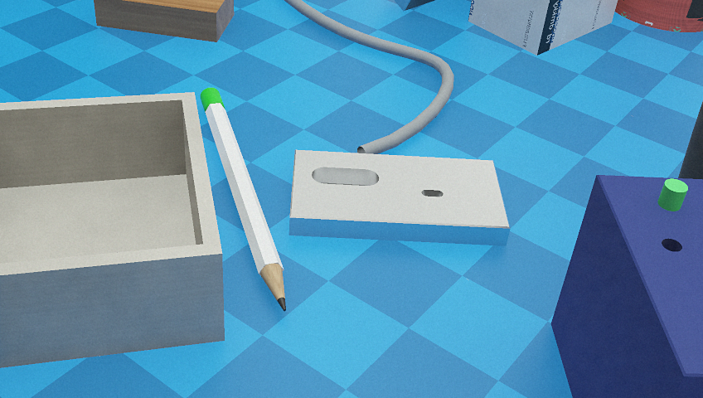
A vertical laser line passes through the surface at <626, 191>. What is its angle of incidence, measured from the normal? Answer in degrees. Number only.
0
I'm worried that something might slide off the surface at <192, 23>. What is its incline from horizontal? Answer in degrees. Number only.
90
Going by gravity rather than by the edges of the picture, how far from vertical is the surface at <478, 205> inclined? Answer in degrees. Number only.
90
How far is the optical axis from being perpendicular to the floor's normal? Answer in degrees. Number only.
37
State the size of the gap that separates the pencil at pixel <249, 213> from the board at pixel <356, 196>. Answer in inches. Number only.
0.3
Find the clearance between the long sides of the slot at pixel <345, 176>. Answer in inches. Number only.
0.4
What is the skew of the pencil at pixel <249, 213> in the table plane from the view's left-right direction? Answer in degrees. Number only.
72
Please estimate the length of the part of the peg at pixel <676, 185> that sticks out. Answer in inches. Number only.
0.3
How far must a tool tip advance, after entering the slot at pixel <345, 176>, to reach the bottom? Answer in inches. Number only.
0.3
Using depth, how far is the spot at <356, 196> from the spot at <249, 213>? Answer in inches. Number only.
1.6
